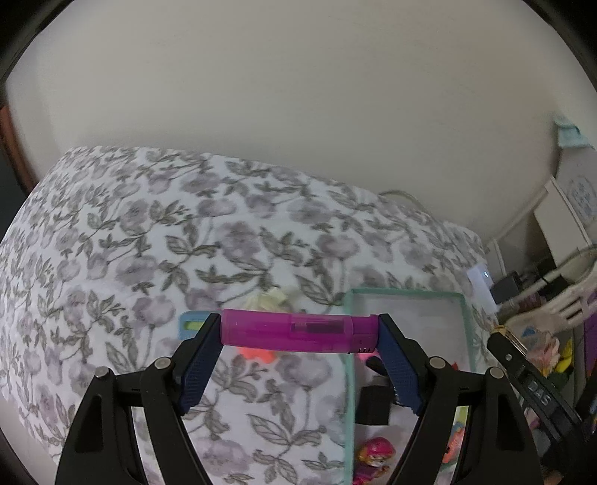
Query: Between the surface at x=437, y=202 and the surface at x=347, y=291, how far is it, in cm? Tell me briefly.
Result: My estimate is 35.0 cm.
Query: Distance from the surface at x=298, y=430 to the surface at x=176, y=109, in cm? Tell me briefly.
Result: Roughly 60.7 cm in a straight line.
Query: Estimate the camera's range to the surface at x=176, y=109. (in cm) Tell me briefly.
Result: Approximately 36.8 cm.
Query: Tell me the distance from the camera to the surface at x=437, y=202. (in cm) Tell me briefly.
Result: It's 46.7 cm away.
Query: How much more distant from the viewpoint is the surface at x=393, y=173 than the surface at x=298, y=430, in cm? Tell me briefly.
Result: Approximately 22.1 cm.
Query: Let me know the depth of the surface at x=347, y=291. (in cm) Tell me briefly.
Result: Close to 32.5 cm.
